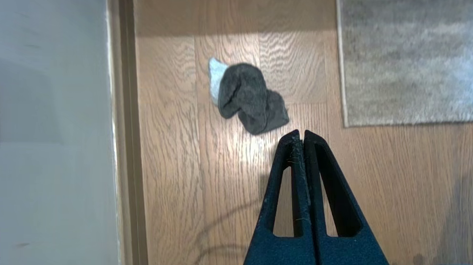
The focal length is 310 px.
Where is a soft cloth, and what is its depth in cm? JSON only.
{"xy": [246, 97], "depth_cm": 53.7}
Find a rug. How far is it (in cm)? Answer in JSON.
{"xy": [460, 49], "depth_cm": 60.2}
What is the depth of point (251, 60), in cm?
61.1
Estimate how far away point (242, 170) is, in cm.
61.8
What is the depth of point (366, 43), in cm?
60.2
